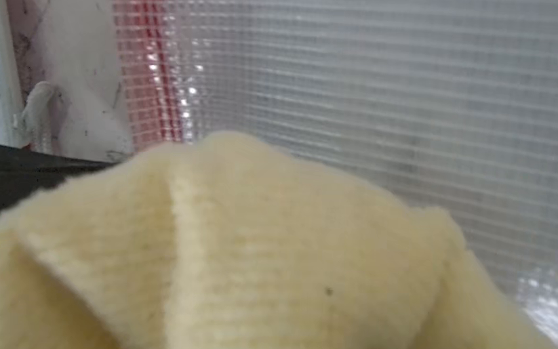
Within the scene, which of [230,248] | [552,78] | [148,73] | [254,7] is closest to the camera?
[230,248]

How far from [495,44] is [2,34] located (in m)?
0.18

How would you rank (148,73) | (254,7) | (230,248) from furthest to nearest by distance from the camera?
(148,73) > (254,7) > (230,248)

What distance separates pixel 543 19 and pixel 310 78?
5.6 cm

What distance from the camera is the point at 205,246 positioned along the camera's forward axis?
0.07m

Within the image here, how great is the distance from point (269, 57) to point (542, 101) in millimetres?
68

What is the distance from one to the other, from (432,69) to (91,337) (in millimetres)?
85

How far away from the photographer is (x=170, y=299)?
71 mm

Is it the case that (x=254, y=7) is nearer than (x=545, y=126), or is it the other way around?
(x=545, y=126)

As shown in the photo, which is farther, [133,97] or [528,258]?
[133,97]

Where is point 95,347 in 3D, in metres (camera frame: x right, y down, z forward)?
(-0.028, 0.024, 0.073)

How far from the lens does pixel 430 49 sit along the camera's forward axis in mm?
102

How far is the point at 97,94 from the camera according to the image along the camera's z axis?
172 millimetres

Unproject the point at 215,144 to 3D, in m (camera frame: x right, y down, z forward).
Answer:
(-0.011, -0.005, 0.081)

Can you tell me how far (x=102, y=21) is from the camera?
157 mm

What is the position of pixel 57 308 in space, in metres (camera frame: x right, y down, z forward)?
(-0.033, 0.018, 0.071)

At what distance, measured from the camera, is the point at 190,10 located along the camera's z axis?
0.440 feet

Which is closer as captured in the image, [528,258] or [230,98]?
[528,258]

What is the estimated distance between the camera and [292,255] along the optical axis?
0.07 metres

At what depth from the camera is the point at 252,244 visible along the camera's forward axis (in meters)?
0.07

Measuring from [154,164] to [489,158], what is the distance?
0.245ft

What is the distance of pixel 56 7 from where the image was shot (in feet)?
0.55
